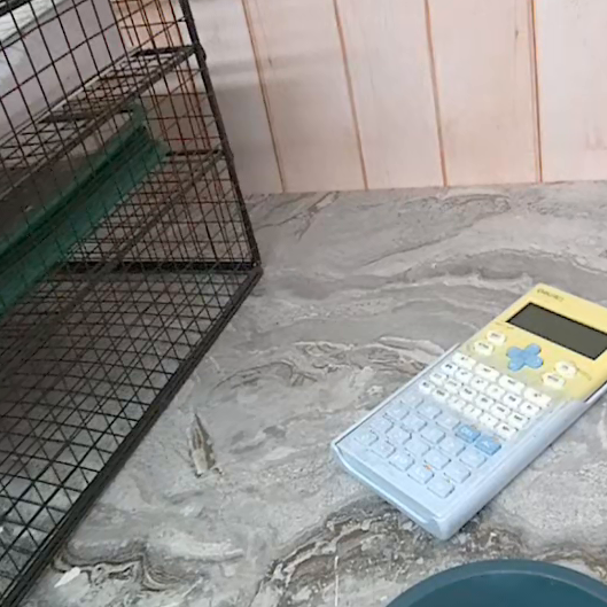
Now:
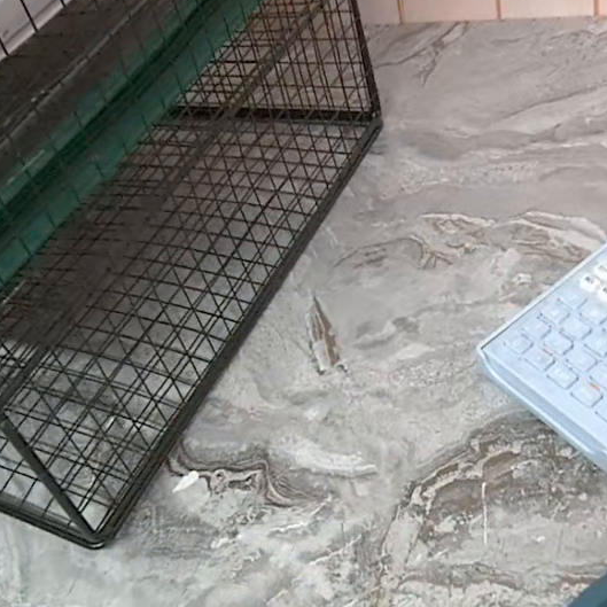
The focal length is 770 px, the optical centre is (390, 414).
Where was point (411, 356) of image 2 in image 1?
[278, 457]
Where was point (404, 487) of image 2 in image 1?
[267, 565]
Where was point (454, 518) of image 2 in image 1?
[310, 587]
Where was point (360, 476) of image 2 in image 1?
[229, 559]
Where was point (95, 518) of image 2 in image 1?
out of view
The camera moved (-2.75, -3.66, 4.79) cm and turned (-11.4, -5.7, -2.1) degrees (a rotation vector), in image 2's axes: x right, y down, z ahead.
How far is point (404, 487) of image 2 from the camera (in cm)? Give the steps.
Same point in image 1: (267, 565)
Lens distortion: small, but non-square pixels can throw off triangulation
Estimated depth: about 31.9 cm
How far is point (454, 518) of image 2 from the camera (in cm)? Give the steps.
Same point in image 1: (310, 587)
Lens distortion: small, but non-square pixels can throw off triangulation
Estimated depth: about 30.5 cm
